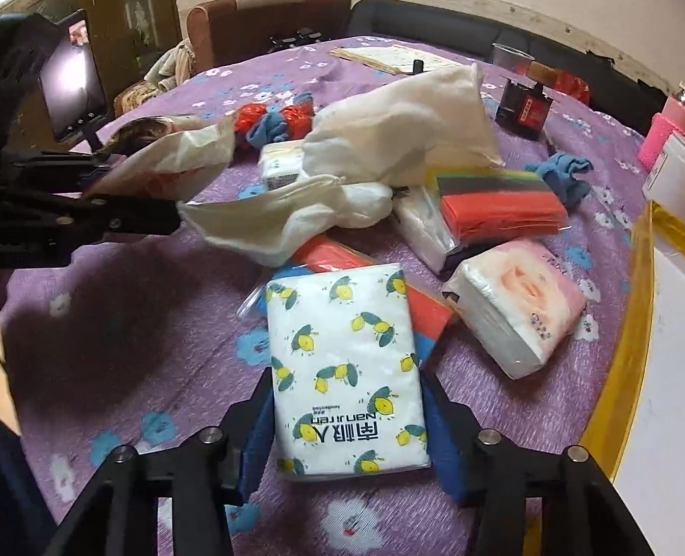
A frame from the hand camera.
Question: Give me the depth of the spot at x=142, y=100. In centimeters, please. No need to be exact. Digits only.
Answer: 155

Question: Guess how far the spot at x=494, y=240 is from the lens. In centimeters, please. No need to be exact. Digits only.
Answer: 15

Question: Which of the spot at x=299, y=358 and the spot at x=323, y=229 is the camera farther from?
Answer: spot at x=323, y=229

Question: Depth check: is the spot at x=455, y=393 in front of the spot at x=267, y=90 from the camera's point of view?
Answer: Yes.

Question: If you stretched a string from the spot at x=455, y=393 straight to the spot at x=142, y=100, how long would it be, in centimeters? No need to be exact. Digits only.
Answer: 237

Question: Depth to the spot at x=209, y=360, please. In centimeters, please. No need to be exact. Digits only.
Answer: 14

